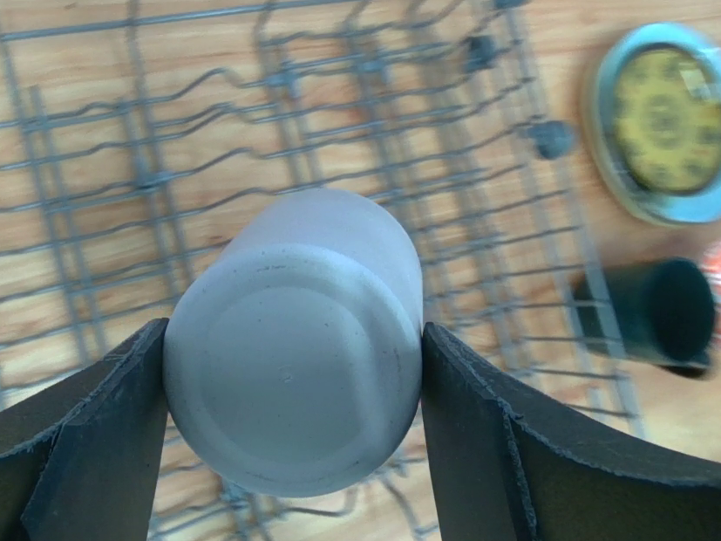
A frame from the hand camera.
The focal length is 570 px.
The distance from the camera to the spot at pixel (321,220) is 14.2cm.
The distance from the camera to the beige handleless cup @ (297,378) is 12.2cm.
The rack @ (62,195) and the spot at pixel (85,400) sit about 33.6cm from each other.
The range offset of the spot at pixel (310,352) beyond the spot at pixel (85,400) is 3.6cm.
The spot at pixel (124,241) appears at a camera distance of 38.7cm.
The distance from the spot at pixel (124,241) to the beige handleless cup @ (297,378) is 30.9cm.
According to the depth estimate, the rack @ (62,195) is 37.0cm from the camera.
